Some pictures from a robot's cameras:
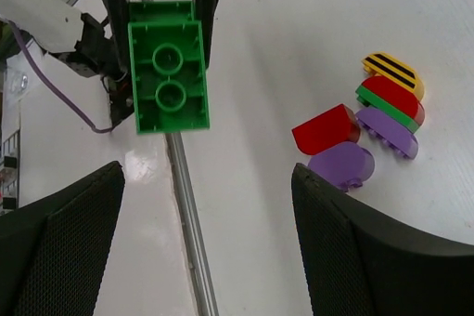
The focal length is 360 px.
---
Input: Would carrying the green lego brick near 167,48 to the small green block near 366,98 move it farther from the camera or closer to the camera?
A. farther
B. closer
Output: A
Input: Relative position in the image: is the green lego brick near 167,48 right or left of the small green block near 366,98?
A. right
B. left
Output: B
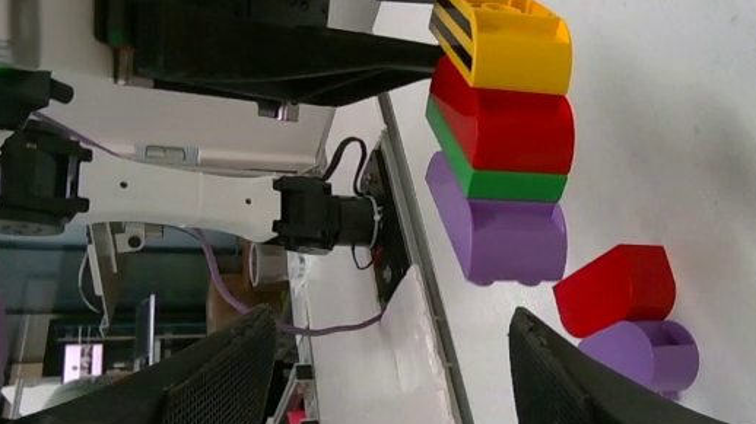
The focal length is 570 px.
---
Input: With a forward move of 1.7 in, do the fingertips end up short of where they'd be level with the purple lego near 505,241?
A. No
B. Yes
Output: A
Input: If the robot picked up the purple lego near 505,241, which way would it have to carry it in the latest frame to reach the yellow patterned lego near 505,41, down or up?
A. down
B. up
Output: B
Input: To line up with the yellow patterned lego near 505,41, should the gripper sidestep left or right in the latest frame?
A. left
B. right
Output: B
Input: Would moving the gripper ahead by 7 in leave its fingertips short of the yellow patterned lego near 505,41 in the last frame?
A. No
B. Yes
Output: A
